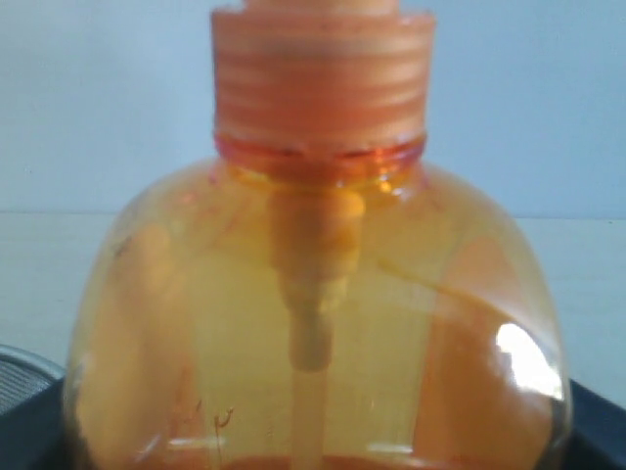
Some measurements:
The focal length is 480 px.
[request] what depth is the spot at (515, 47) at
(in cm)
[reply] Around 44.2 centimeters.
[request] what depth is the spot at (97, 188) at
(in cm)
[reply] Around 51.6 centimeters.
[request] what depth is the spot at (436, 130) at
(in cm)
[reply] Around 48.3 centimeters.
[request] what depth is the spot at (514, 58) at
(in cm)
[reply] Around 44.7 centimeters.
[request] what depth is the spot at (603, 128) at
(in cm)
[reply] Around 47.9 centimeters.
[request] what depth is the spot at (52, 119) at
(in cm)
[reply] Around 48.1 centimeters.
